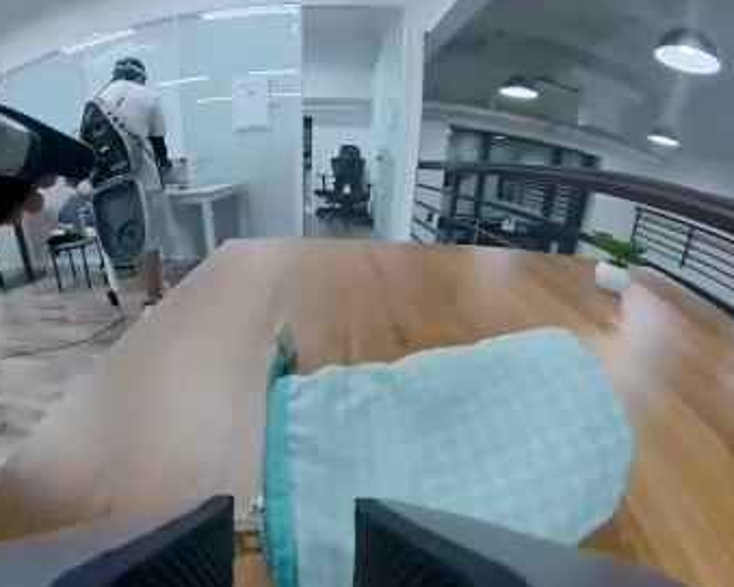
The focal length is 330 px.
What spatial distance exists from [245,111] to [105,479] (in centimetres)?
315.8

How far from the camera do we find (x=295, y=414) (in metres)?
0.165

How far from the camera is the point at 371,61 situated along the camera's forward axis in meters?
4.421

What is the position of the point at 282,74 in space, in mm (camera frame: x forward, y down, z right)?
(2546, -1909, -648)

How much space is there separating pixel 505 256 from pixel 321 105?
516.8cm

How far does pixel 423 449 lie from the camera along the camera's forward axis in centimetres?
16.7

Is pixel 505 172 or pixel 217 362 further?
pixel 505 172

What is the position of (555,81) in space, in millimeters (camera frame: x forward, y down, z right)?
(4206, -3033, 2763)

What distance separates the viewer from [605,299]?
459 mm

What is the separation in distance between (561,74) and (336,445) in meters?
5.990

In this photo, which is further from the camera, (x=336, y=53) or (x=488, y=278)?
(x=336, y=53)

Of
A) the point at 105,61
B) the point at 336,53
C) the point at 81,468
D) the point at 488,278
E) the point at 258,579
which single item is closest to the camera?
the point at 258,579

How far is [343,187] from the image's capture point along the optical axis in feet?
15.811

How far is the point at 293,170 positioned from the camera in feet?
9.391

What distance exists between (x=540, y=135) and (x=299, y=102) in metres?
4.587

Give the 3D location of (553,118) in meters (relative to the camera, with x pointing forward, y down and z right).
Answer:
(4.714, -2.721, 2.933)

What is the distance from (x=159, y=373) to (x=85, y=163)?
163 millimetres

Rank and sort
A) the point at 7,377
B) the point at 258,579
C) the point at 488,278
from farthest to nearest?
1. the point at 7,377
2. the point at 488,278
3. the point at 258,579

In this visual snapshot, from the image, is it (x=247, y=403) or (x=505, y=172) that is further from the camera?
(x=505, y=172)

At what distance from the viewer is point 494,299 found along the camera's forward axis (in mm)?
409

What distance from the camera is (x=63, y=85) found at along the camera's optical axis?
2.118 metres

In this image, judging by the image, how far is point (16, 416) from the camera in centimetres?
90.6

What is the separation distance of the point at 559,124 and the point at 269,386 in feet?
20.811
